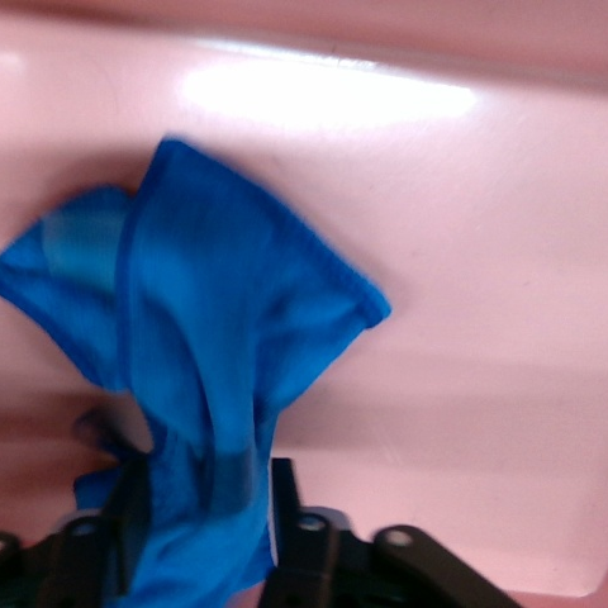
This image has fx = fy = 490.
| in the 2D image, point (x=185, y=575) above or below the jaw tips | below |
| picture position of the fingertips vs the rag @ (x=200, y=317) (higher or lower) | lower |
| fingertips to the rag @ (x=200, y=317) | 2 inches |
